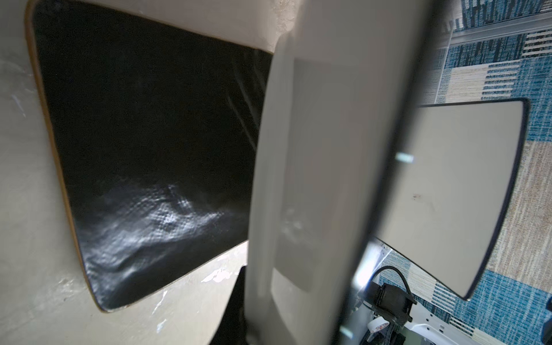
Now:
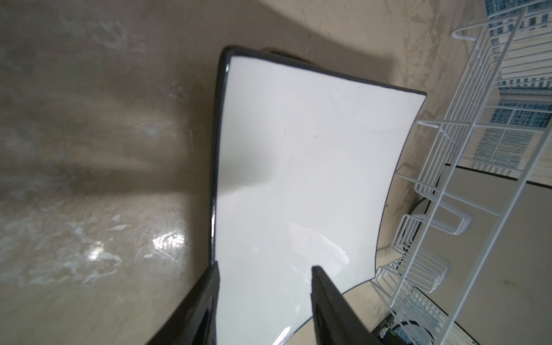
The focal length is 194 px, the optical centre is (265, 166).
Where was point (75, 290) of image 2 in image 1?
out of view
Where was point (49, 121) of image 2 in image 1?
out of view
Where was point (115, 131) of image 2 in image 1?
out of view
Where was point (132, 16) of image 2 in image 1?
out of view
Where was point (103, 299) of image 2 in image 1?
out of view
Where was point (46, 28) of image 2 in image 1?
out of view
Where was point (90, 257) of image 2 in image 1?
out of view
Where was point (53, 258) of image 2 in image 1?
out of view
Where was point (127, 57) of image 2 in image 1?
out of view
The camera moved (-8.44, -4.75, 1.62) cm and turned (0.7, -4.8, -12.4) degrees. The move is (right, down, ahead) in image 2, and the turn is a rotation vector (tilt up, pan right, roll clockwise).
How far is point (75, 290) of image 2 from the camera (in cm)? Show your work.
Same point in image 1: out of view, so can't triangulate
Depth ≈ 9.9 cm
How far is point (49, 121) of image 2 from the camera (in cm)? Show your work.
Same point in image 1: out of view, so can't triangulate
Depth ≈ 7.6 cm
